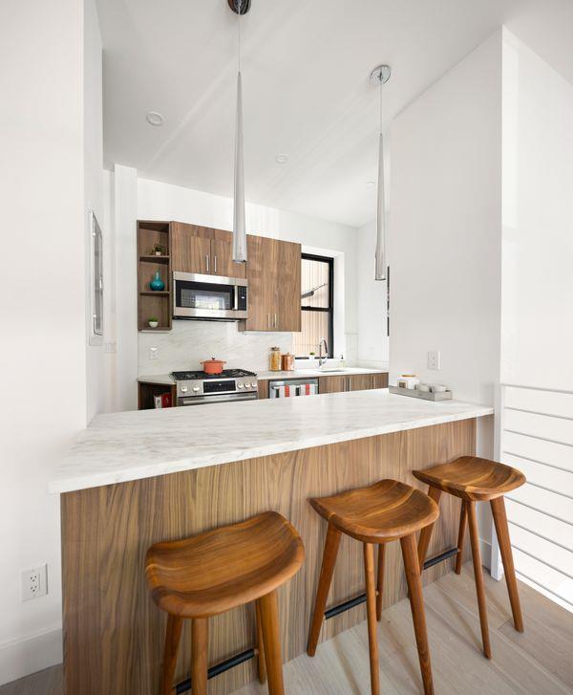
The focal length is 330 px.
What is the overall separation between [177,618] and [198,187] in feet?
11.8

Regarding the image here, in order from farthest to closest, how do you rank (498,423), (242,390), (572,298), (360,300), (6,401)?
(360,300)
(242,390)
(572,298)
(498,423)
(6,401)

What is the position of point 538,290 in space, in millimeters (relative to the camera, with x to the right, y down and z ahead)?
(1432, -326, 1872)

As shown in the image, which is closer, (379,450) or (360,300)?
(379,450)

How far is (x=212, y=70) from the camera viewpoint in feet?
6.42

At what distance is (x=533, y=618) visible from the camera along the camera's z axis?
57.3 inches

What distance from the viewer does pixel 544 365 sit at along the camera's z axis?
1.92 m

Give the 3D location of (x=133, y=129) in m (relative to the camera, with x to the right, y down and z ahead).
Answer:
(-1.18, -1.67, 2.52)

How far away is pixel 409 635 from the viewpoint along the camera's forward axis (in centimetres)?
139

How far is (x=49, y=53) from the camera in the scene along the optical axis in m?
1.27

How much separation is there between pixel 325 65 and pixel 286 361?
273 centimetres

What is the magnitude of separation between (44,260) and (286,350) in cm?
302

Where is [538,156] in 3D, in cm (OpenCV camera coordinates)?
(143, -108, 187)

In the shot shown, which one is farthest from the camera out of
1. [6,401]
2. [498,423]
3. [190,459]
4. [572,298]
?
[572,298]

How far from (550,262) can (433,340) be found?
79 centimetres

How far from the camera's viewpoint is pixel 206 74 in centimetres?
199

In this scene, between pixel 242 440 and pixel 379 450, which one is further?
pixel 379 450

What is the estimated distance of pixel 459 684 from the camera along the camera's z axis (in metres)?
1.18

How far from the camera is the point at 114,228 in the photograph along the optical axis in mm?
3078

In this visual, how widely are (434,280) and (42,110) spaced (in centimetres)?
208

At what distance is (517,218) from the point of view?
68.9 inches

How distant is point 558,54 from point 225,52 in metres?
1.84

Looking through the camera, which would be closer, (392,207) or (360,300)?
(392,207)
